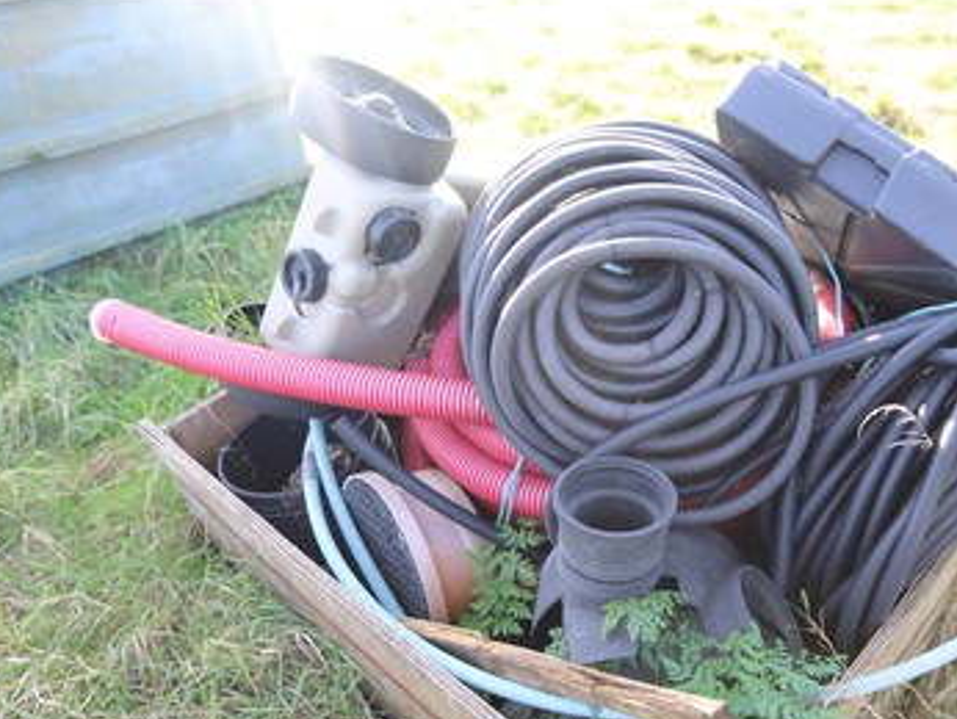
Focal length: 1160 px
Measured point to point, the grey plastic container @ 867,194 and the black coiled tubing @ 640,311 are 0.4 m apart.
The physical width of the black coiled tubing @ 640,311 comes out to 0.5 m.
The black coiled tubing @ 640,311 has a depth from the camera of 1.5 m.
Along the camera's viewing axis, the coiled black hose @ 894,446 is 1.5 m out.
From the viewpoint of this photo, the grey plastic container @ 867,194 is 1.6 m away.
